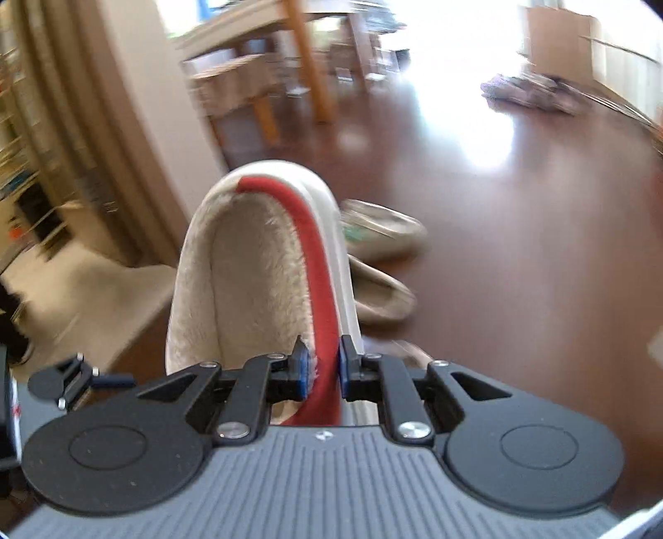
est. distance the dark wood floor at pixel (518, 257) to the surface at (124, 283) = 37.0 inches
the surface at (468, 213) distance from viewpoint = 24.3 inches
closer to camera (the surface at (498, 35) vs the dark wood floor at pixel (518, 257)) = the dark wood floor at pixel (518, 257)
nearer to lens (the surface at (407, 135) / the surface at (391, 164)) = the surface at (391, 164)
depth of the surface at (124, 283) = 28.3 inches
